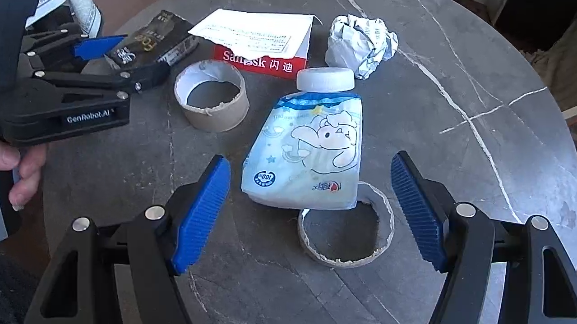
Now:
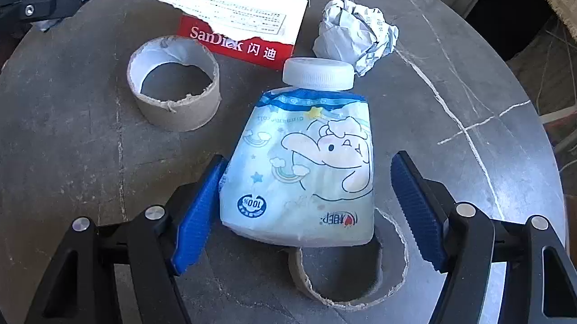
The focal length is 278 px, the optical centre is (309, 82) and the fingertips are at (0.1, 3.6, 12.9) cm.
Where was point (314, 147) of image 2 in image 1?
[315, 135]
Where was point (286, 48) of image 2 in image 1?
[299, 61]
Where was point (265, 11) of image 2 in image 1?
[274, 34]
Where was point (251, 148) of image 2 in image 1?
[267, 138]
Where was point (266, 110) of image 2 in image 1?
[280, 110]
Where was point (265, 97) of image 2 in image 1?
[281, 101]
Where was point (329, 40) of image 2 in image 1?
[335, 51]
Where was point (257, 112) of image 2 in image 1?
[274, 113]
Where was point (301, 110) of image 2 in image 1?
[308, 109]
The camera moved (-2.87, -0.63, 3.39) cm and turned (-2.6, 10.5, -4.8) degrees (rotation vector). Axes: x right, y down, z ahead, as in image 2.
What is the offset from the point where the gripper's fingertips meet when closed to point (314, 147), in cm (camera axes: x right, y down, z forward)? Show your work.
Same point in image 1: (315, 135)
Lens distortion: small
With the camera's turn undone = (315, 135) rotated by (2.6, -10.5, 4.8) degrees = (260, 121)
Shift in x = 260 - 314 = -54 px
Pixels from centre = 260 - 309 = -49 px
Depth = (focal length × move right - pixels from centre × move ahead) / shift = (278 × (-2.87) - (-49) × 3.39) / (-54) = (-797.86 - (-166.11)) / (-54) = -631.75 / (-54) = 11.7 cm
Right of the camera = (x - centre x) × depth / focal length = (314 - 309) × 11.7 / 278 = 0.2 cm
Down from the camera = (y - centre y) × depth / focal length = (147 - 82) × 11.7 / 278 = 2.7 cm
Offset = (right, down, depth) - fingertips = (0.2, 2.7, 11.7) - (0.1, 3.6, 12.9) = (0.1, -0.9, -1.2) cm
Between the fingers? maybe
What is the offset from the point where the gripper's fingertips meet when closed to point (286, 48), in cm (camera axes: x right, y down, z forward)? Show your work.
Same point in image 1: (299, 61)
Lens distortion: small
With the camera's turn undone = (299, 61) rotated by (2.6, -10.5, 4.8) degrees = (249, 45)
Shift in x = 249 - 286 = -37 px
Pixels from centre = 249 - 309 = -60 px
Depth = (focal length × move right - pixels from centre × move ahead) / shift = (278 × (-2.87) - (-60) × 3.39) / (-37) = (-797.86 - (-203.4)) / (-37) = -594.46 / (-37) = 16.1 cm
Right of the camera = (x - centre x) × depth / focal length = (286 - 309) × 16.1 / 278 = -1.3 cm
Down from the camera = (y - centre y) × depth / focal length = (48 - 82) × 16.1 / 278 = -2.0 cm
Offset = (right, down, depth) - fingertips = (-1.3, -2.0, 16.1) - (0.1, 3.6, 12.9) = (-1.4, -5.6, 3.2) cm
Between the fingers? no
